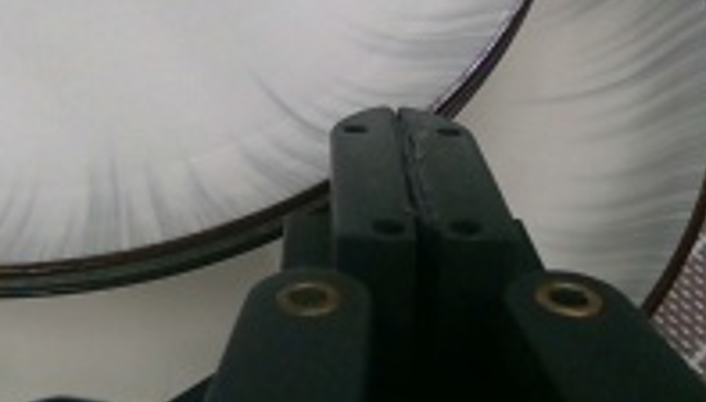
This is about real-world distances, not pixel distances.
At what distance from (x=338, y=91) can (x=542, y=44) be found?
43 mm

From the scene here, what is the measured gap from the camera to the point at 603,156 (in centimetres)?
13.8

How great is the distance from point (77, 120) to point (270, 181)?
42mm

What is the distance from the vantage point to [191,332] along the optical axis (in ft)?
0.405

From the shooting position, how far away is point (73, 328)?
12.2 centimetres

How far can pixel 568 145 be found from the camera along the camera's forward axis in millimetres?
143

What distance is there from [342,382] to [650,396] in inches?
0.94

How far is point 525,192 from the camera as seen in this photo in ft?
0.457

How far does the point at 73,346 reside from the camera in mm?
120

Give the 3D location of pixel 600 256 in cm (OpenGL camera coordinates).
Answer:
(3.9, -0.9, -12.5)

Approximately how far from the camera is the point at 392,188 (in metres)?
0.089

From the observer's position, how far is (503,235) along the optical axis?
0.260ft

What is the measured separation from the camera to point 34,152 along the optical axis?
0.470ft

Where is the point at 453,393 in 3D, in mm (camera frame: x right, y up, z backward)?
(10, -20, -82)

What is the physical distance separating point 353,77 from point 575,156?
0.150 feet

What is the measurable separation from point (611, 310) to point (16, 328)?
0.092 m

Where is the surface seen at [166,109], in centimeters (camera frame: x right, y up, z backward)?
(-3.7, 1.8, -15.2)

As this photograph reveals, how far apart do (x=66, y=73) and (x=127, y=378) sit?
0.228 ft
